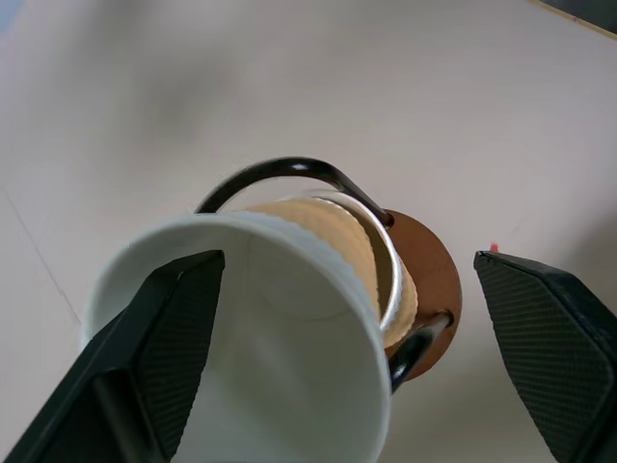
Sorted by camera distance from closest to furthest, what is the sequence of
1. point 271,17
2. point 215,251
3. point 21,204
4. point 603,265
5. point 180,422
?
point 180,422
point 215,251
point 603,265
point 271,17
point 21,204

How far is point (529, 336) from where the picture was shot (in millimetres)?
77

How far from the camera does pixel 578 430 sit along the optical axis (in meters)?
0.063

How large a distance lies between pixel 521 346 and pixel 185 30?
34.6 cm

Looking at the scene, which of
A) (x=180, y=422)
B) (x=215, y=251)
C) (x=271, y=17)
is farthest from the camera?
(x=271, y=17)

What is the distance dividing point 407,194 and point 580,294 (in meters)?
0.171

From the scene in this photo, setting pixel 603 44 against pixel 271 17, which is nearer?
pixel 603 44

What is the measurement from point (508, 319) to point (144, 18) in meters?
0.387

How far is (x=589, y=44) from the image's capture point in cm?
20.8

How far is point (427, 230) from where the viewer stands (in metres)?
0.223

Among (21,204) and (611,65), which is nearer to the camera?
(611,65)

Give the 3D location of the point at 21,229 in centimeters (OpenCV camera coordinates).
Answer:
(-29.1, -0.5, 37.8)

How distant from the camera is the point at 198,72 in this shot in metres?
0.310

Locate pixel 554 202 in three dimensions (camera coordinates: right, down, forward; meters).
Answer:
(0.135, -0.018, 0.205)

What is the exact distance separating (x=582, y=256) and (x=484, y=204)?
56 millimetres

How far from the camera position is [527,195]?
0.692ft

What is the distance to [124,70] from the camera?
34.3cm

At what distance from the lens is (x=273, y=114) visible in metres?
0.278

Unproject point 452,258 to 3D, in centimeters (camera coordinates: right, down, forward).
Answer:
(8.4, 1.4, 22.2)

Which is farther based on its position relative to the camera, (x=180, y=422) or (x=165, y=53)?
(x=165, y=53)

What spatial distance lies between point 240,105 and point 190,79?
2.33 inches

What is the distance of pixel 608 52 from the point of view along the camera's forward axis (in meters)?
0.204

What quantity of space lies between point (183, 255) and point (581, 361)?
0.094 metres
